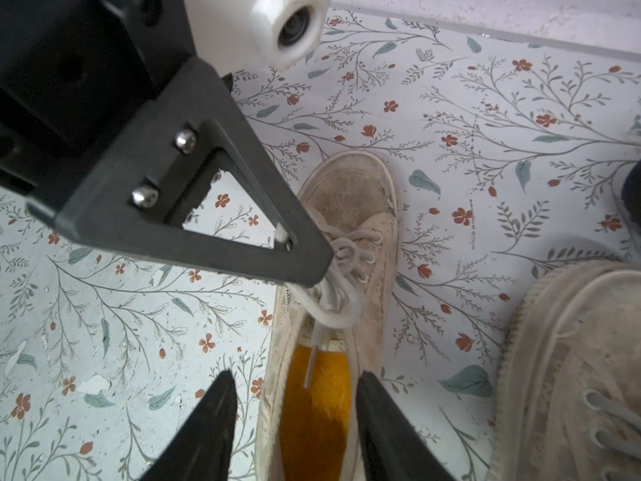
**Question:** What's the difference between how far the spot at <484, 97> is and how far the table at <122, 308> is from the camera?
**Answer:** 56 mm.

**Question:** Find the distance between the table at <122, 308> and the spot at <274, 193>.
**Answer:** 248 mm.

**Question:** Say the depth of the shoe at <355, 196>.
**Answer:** 213 mm.

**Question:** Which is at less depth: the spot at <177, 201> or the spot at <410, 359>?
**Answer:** The spot at <177, 201>.

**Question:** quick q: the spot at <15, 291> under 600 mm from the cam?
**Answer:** Yes.

